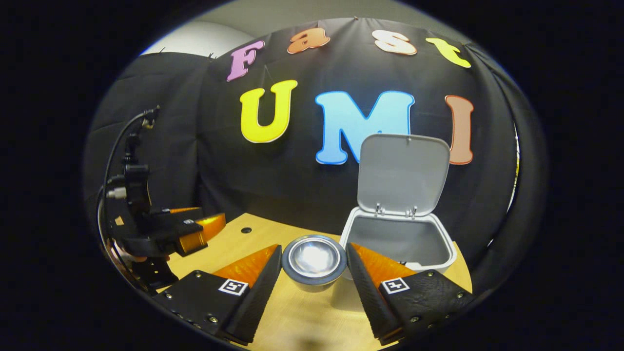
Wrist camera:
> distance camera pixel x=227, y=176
0.726 m
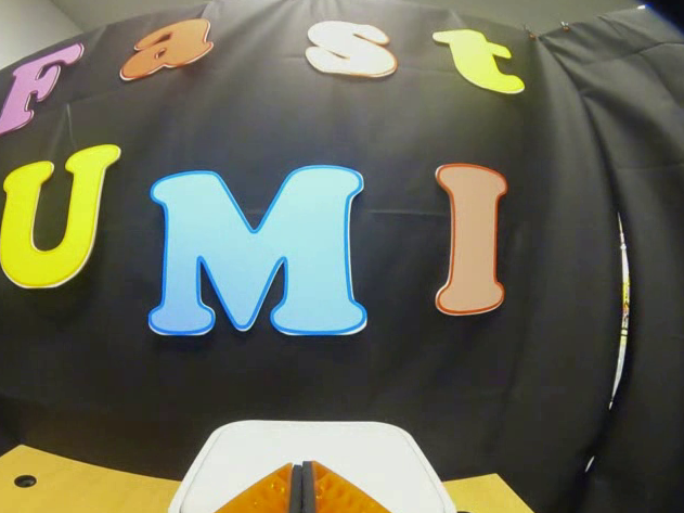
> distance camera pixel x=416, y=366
0.547 m
